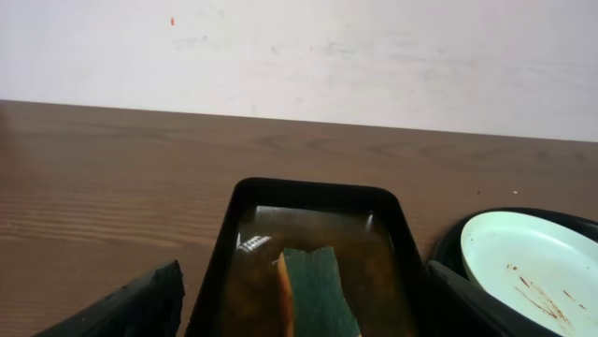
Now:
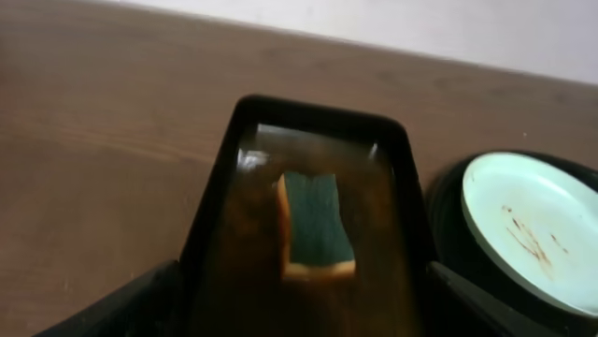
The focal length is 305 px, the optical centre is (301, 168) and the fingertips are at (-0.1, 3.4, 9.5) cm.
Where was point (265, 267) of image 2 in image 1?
out of view
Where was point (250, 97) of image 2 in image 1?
[248, 181]
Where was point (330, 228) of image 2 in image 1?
[333, 302]
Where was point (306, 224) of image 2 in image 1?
[309, 300]
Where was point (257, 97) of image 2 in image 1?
[254, 180]
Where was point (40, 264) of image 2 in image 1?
out of view
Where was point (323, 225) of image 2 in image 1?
[326, 299]
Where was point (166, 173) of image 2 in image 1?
[168, 259]
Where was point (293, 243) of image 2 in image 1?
[297, 321]
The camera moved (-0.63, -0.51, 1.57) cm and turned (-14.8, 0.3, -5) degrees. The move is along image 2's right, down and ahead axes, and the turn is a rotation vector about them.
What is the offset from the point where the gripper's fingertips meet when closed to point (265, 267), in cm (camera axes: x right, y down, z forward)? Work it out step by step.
In image 1: out of view, so can't triangulate
Estimated depth ≈ 24.3 cm
Right of the camera = (x − centre x) × depth / focal length = (265 − 301) × 24.3 / 305 = -2.9 cm
Down from the camera = (y − centre y) × depth / focal length = (267 − 168) × 24.3 / 305 = 7.9 cm
Offset = (right, down, depth) − fingertips = (-2.9, 7.9, 24.3) − (-0.1, 3.4, 9.5) = (-2.8, 4.5, 14.8) cm
Would closing now pinch that exact spot? no
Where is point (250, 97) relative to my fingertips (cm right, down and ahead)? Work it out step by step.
In image 1: (248, 181)
Lens distortion: small
With the camera's turn undone = (248, 181) rotated by (14.8, -0.3, 5) degrees = (248, 96)
Shift in x = 248 − 250 = -2 px, too small to triangulate
Estimated depth ≈ 32.9 cm
Right of the camera = (x − centre x) × depth / focal length = (250 − 301) × 32.9 / 305 = -5.5 cm
Down from the camera = (y − centre y) × depth / focal length = (97 − 168) × 32.9 / 305 = -7.7 cm
Offset = (right, down, depth) − fingertips = (-5.5, -7.7, 32.9) − (-0.1, 3.4, 9.5) = (-5.4, -11.1, 23.4) cm
Would closing now pinch that exact spot? no
